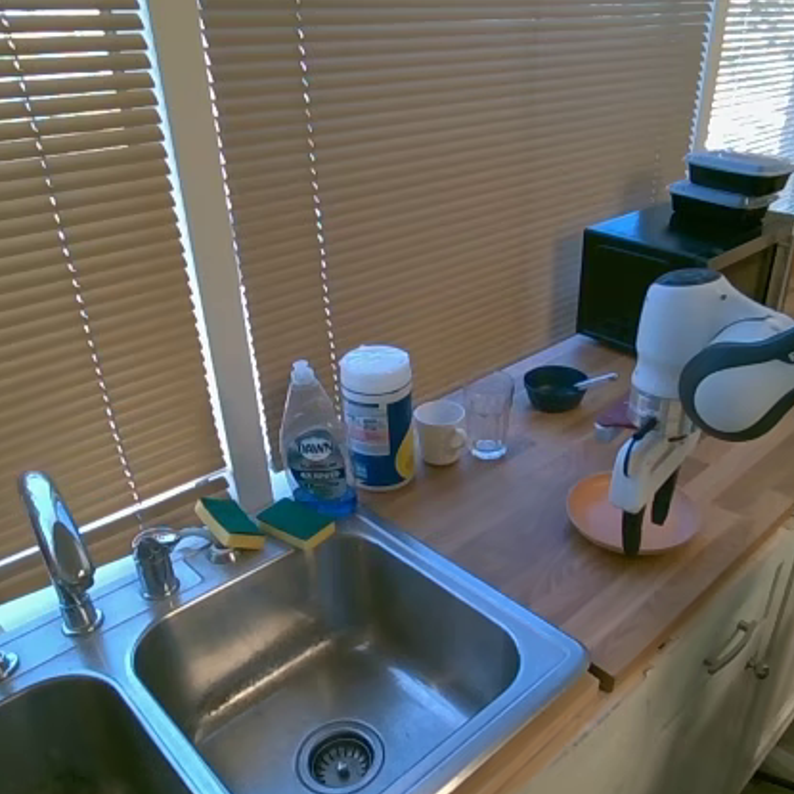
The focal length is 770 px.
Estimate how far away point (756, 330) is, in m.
0.773
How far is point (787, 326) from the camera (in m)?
0.794
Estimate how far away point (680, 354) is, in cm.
82.7
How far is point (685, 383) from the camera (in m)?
0.762
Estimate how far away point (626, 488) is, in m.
0.867
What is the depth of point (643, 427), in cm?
86.4
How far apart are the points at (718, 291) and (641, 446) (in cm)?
18.4
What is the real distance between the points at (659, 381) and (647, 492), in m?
0.132
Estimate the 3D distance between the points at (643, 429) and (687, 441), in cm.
13.1
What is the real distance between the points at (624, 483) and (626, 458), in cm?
3.5
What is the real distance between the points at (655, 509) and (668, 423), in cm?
19.2
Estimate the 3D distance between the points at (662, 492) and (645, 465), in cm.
16.7
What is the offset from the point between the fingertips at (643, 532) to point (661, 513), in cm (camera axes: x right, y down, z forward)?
2.8, -2.3, 2.0
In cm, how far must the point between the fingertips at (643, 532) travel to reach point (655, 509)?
4.2
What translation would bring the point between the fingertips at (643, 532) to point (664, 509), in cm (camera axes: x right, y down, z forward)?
3.1, -2.9, 1.4
